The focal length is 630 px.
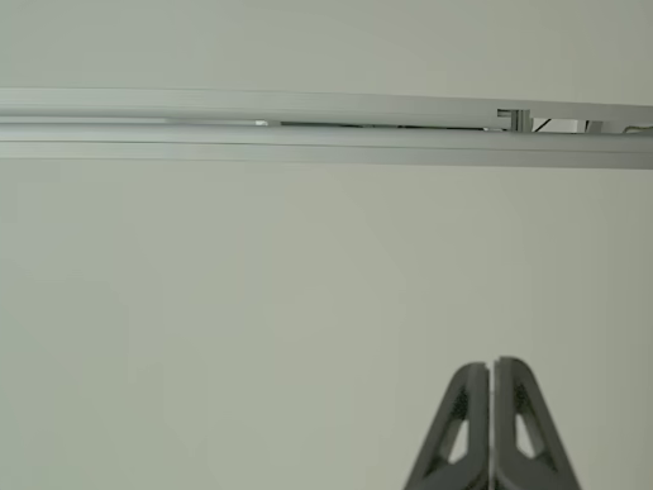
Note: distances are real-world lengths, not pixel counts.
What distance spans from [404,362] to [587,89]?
38.3 cm

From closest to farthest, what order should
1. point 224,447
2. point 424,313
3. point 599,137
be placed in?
1. point 599,137
2. point 424,313
3. point 224,447

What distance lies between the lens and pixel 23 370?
0.890m

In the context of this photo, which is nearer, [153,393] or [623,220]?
[623,220]

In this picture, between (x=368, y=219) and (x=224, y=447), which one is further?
(x=224, y=447)

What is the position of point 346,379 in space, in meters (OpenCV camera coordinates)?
(0.024, 0.167, 0.787)

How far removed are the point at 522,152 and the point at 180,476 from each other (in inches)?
25.65

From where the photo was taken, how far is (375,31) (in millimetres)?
611

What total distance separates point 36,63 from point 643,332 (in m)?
0.705

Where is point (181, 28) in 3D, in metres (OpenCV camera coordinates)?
(-0.134, -0.207, 0.657)

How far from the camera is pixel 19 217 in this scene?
77.7 centimetres

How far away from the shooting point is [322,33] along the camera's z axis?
625mm

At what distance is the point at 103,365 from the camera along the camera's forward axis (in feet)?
2.808

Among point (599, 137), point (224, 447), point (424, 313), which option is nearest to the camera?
point (599, 137)

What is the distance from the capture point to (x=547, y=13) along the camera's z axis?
564 millimetres

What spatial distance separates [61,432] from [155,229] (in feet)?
1.191

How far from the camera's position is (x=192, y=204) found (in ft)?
2.378

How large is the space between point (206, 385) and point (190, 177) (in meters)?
0.278

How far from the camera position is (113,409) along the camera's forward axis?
34.99 inches

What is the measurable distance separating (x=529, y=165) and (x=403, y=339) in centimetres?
26.1

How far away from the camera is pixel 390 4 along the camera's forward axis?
23.51 inches

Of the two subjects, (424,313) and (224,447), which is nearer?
(424,313)

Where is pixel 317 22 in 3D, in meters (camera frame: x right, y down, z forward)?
(-0.007, -0.212, 0.622)
